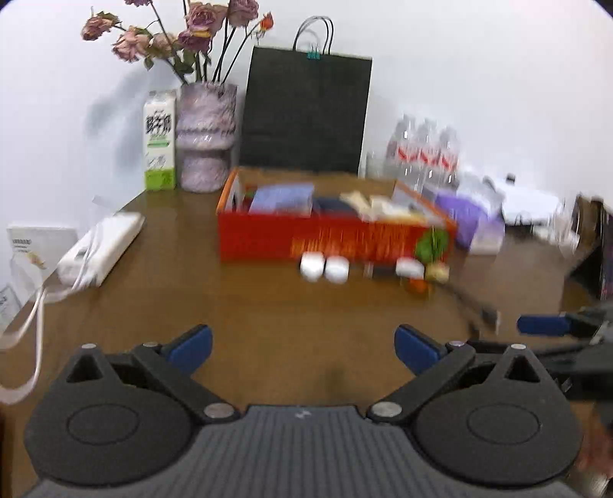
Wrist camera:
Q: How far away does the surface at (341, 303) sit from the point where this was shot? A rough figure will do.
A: around 30 cm
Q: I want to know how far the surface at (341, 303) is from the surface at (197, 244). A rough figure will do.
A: around 21 cm
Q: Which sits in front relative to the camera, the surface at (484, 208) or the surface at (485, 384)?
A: the surface at (485, 384)
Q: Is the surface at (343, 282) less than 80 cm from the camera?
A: yes
